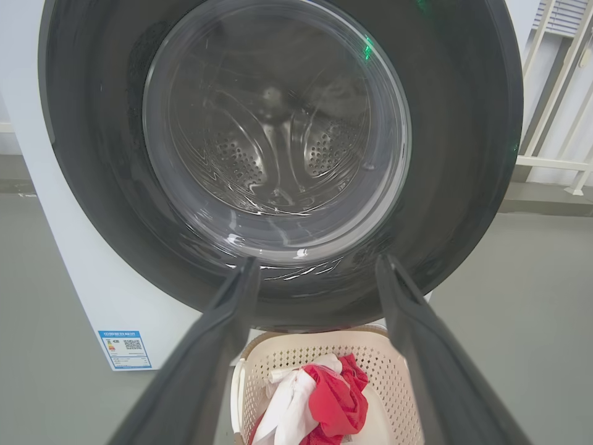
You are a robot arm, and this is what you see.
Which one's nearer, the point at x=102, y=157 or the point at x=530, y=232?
the point at x=102, y=157
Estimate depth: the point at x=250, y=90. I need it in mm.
approx. 369 millimetres
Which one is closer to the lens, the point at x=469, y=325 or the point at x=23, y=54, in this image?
the point at x=23, y=54
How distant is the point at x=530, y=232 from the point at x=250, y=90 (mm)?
approx. 1337 millimetres
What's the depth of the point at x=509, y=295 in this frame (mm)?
approx. 846 millimetres
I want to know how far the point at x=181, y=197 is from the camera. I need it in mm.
approx. 419 millimetres
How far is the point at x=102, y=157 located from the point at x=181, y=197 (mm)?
approx. 102 millimetres
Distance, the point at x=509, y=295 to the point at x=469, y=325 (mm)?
approx. 223 millimetres
